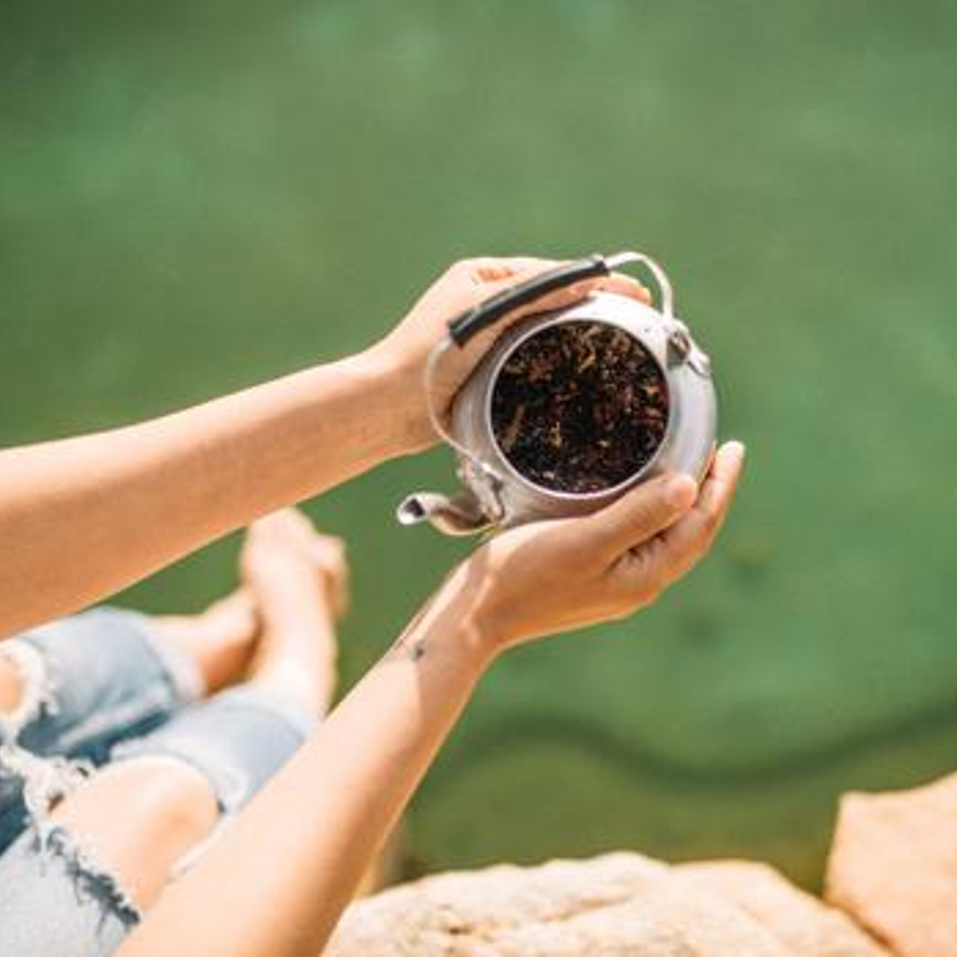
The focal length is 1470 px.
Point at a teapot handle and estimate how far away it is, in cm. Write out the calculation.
Pixel: (549, 286)
Edges: (451, 322), (653, 261)
Apparent size = sqrt((653 - 451)**2 + (322 - 261)**2) = 211 px
True size ~ 11.5 cm
Distance = focal length * true size / apparent size = 1470 * 11.5 / 211 = 80.1 cm
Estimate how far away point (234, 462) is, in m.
0.839
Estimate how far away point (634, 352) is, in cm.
82.9
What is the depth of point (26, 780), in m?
0.921
